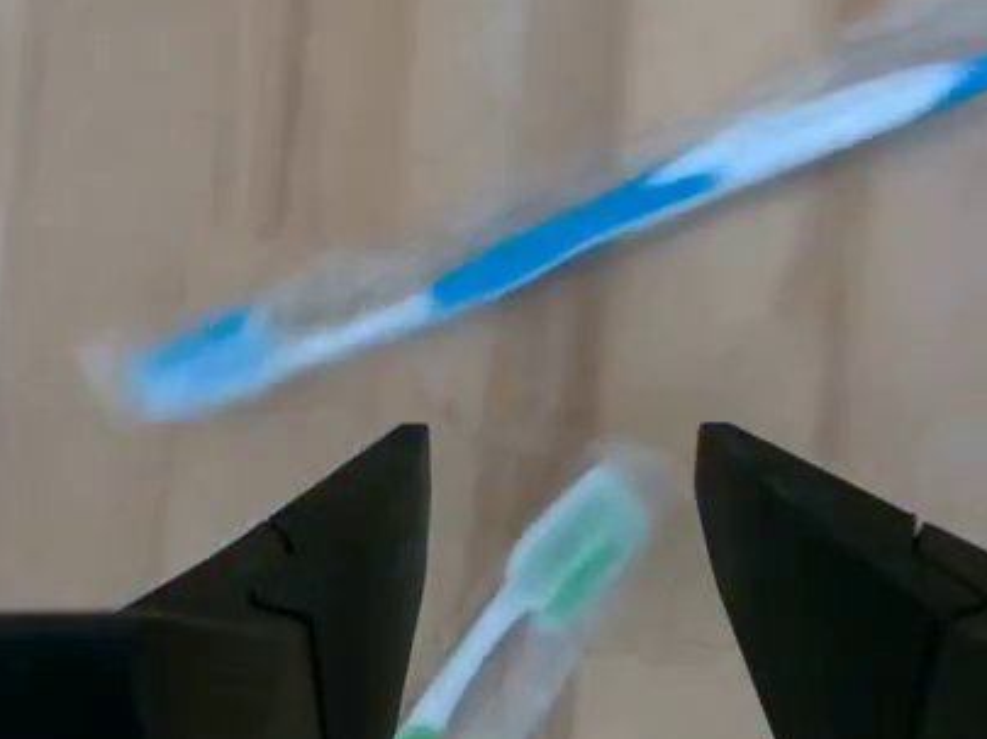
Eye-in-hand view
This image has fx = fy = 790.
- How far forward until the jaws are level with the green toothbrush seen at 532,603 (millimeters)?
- Around 31 millimeters to go.
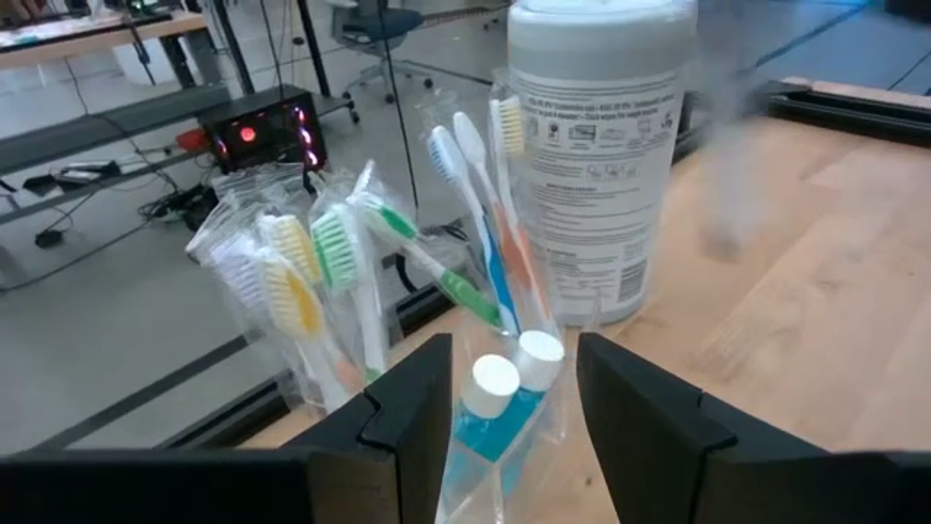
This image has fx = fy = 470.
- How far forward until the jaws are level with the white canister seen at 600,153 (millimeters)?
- Around 168 millimeters to go.
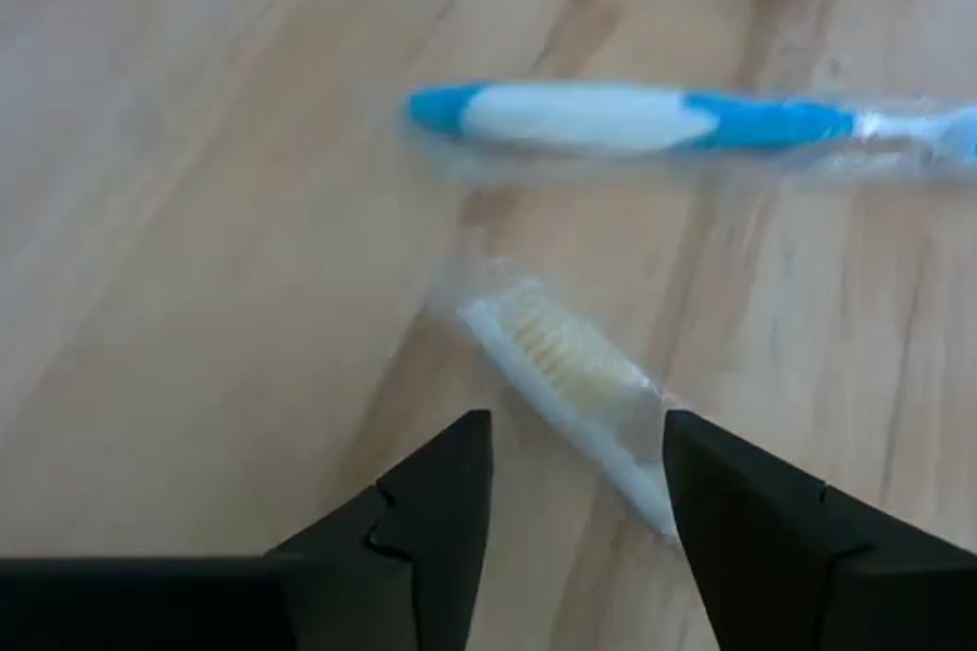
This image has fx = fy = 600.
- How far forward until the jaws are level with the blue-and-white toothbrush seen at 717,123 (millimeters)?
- Around 43 millimeters to go.
